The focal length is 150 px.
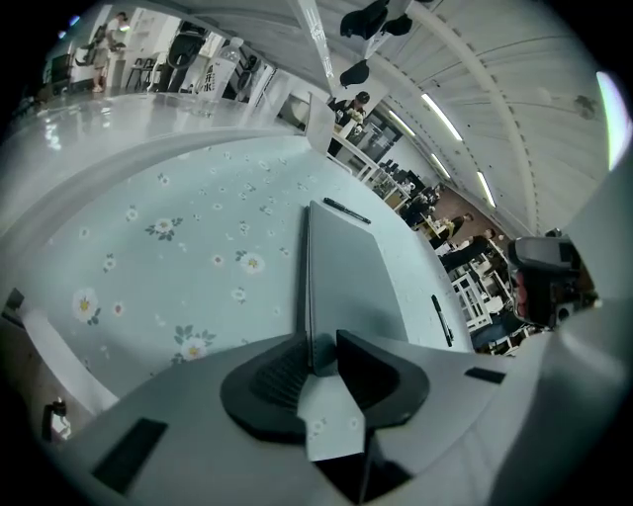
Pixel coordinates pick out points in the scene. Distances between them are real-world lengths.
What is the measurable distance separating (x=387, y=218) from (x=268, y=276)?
0.488m

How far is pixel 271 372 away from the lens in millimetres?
63

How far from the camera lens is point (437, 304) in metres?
0.320

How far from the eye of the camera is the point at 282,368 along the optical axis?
0.072m

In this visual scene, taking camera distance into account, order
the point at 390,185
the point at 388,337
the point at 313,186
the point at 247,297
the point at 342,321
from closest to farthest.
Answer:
the point at 247,297 < the point at 342,321 < the point at 388,337 < the point at 313,186 < the point at 390,185

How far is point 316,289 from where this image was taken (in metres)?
0.134

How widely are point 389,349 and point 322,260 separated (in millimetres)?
108

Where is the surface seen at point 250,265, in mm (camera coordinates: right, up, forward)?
(-58, -8, 118)

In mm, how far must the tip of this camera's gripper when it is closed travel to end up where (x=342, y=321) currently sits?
23

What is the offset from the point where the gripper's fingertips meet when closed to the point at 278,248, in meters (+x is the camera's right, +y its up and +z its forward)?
(-0.049, 0.061, 0.036)

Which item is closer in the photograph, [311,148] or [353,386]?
[353,386]

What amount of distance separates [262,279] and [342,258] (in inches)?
3.94

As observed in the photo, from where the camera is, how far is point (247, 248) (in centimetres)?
12.4

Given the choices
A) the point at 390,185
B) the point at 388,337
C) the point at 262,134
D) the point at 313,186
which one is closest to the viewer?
the point at 388,337

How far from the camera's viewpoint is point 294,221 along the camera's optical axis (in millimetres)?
185

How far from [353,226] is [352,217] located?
68 millimetres

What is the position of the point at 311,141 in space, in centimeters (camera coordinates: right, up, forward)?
(-5.7, 74.4, 82.6)

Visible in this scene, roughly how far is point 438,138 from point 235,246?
564.7cm

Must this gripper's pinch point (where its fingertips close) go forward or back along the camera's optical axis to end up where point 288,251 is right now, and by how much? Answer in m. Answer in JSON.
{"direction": "forward", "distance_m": 0.041}

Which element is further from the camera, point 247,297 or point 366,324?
point 366,324

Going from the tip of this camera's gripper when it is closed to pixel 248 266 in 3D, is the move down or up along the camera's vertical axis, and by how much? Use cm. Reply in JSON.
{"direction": "up", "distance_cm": 4.5}

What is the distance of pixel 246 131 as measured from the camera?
1.111ft

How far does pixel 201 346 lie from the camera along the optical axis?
0.066m

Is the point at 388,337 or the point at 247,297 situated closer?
the point at 247,297

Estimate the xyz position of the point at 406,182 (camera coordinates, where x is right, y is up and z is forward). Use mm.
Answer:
(2623, 2234, 3848)

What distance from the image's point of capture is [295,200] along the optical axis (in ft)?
0.715

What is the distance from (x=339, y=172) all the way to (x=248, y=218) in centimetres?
46.8
